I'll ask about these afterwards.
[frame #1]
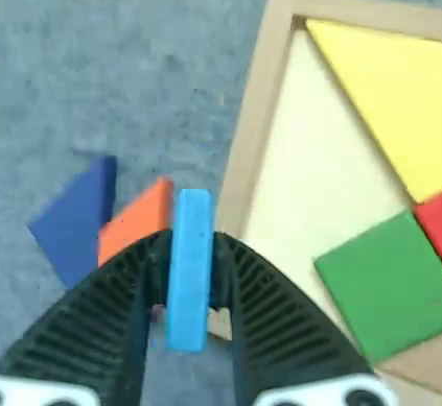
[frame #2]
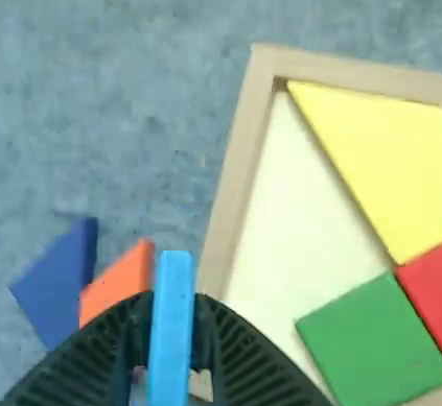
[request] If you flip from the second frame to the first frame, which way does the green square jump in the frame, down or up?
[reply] up
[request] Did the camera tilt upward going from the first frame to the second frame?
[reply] yes
